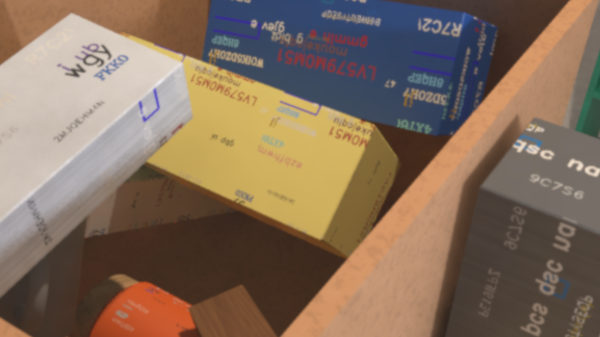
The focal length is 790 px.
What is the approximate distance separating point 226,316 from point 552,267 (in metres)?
0.173

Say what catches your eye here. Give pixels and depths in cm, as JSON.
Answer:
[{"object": "block", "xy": [233, 334], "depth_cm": 41.0}, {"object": "box", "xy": [278, 157], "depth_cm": 45.0}]

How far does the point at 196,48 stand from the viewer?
0.651 metres

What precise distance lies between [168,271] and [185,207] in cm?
5.7

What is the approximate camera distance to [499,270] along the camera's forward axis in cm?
37.4

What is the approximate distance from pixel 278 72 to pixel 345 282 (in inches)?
10.42

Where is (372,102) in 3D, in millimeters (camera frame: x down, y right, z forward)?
(-41, 45, 492)

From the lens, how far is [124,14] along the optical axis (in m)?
0.561

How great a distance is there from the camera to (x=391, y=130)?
24.58 inches

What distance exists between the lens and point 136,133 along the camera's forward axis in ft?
1.283

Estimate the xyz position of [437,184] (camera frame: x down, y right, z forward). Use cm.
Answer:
(0.7, 5.7, 32.9)

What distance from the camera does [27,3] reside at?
48.2 centimetres

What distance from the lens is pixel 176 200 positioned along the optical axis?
550 mm

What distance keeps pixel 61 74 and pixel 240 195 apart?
0.119 meters

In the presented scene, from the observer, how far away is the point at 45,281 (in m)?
0.384
